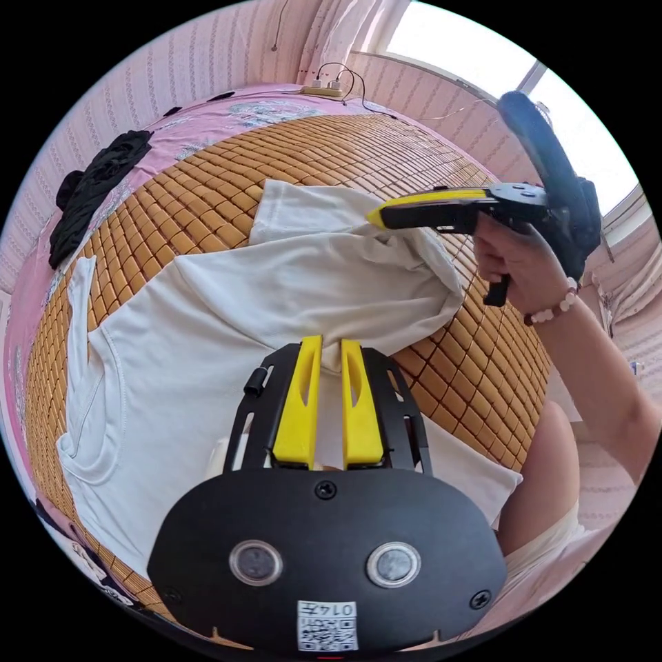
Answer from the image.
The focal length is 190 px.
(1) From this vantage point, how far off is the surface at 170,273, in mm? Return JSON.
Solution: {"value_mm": 163}
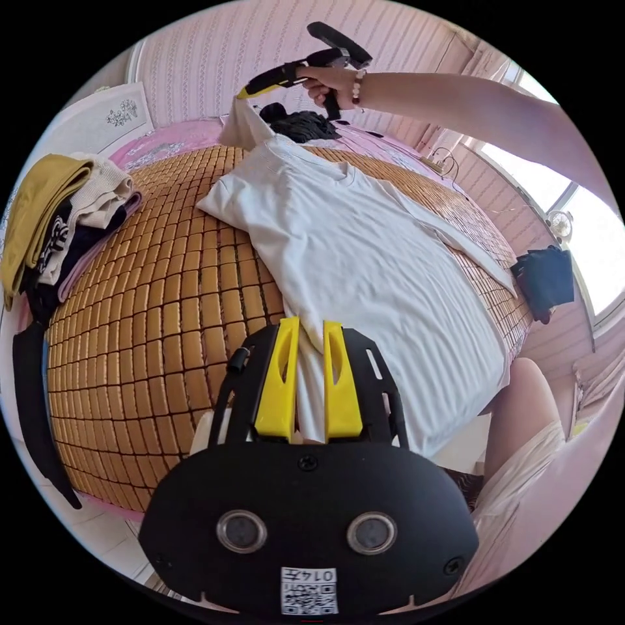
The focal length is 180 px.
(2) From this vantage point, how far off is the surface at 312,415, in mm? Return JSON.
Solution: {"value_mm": 168}
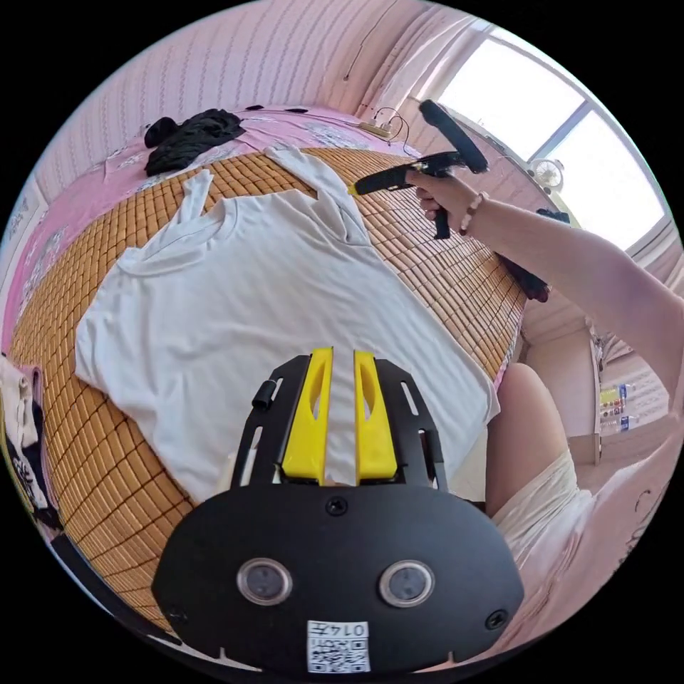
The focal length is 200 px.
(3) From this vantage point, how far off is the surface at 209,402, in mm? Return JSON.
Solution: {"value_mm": 186}
